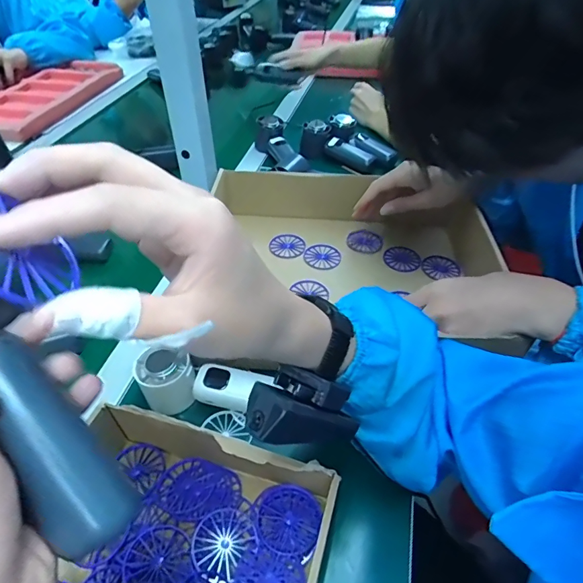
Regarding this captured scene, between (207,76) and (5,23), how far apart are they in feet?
1.76

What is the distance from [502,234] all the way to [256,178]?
1.186ft

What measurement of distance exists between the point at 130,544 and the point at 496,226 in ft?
1.87

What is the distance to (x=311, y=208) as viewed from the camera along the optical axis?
2.099ft

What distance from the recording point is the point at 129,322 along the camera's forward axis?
161 millimetres

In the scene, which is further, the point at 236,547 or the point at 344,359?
the point at 236,547

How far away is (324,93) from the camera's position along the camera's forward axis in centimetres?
102.5

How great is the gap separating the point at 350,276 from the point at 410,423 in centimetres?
27.5

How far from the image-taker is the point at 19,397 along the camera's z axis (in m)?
0.17

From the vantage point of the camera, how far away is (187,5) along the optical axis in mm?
436

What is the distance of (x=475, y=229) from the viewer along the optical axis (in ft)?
2.05

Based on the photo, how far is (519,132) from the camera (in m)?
0.28

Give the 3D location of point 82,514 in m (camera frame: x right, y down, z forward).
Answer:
(-0.084, 0.090, 0.170)

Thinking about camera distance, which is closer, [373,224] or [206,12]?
[373,224]

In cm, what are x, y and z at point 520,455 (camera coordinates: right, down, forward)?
(15.1, 10.8, 27.8)

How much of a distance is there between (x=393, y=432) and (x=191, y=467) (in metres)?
0.19

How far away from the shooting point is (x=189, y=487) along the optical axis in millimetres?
365

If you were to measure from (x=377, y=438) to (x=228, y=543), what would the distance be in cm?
14.3

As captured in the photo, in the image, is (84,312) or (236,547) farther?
(236,547)

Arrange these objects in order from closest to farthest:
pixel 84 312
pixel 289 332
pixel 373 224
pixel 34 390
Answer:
pixel 84 312, pixel 34 390, pixel 289 332, pixel 373 224

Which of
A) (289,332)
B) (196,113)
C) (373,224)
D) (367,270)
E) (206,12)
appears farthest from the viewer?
(206,12)

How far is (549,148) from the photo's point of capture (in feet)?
0.95

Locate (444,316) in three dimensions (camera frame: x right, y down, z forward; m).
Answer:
(0.148, 0.024, 0.409)
